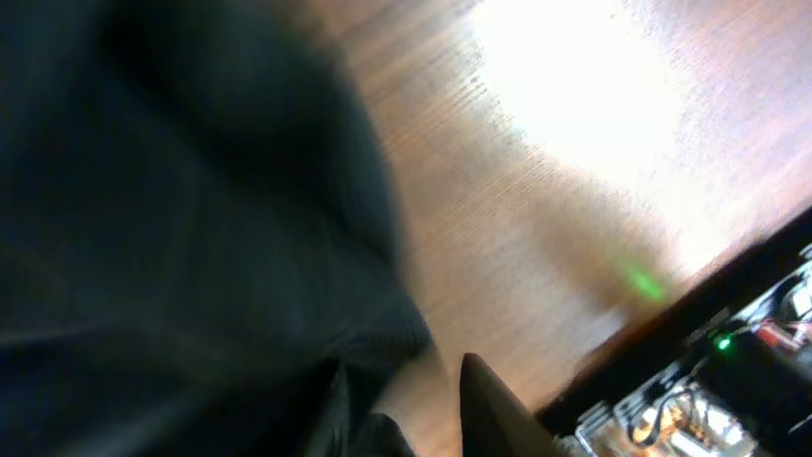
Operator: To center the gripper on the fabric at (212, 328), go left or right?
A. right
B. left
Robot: B
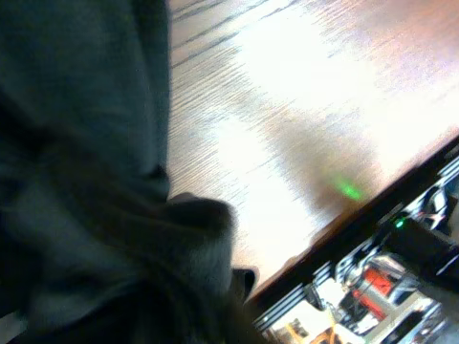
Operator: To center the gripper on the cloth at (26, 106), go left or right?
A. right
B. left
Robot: B
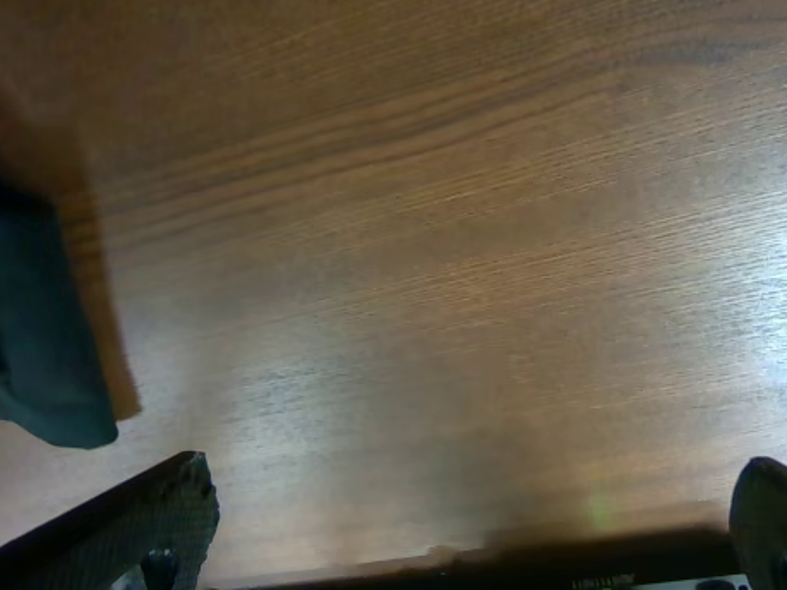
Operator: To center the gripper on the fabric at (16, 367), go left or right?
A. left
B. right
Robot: A
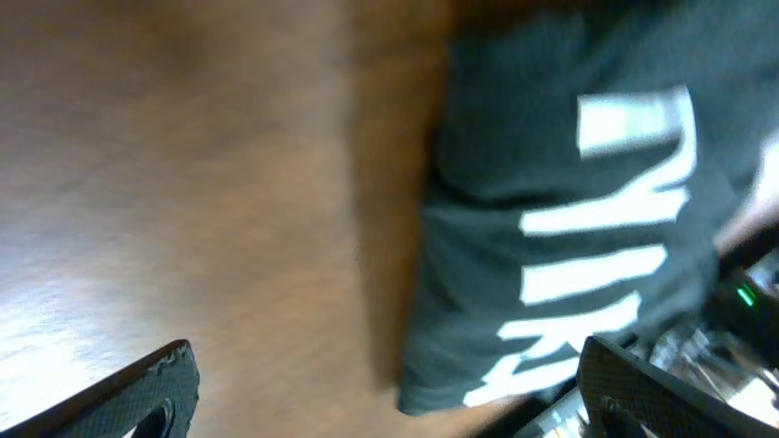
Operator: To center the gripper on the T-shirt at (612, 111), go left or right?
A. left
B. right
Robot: B
